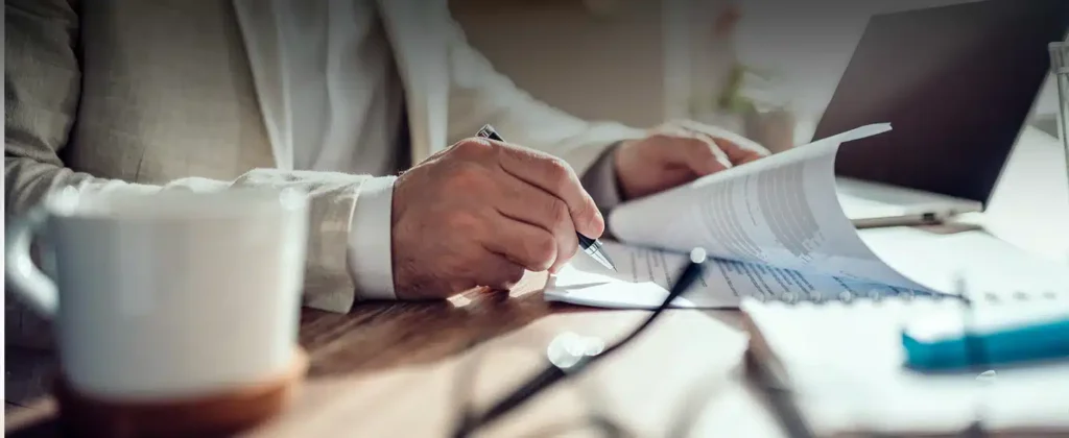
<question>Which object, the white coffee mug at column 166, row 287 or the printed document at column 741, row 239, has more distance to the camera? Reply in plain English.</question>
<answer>Of the white coffee mug at column 166, row 287 and the printed document at column 741, row 239, the one with the larger depth is the printed document.</answer>
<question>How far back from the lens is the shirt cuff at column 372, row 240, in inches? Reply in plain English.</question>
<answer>The range from the camera to the shirt cuff at column 372, row 240 is 22.0in.</answer>
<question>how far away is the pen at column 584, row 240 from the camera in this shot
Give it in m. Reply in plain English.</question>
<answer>The pen at column 584, row 240 appears at a camera distance of 0.630m.</answer>
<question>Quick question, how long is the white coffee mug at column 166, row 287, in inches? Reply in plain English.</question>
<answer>The estimated length of the white coffee mug at column 166, row 287 is 4.3in.</answer>
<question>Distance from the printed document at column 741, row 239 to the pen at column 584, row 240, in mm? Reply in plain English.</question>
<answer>A straight line from the pen at column 584, row 240 to the printed document at column 741, row 239 would be 104mm long.</answer>
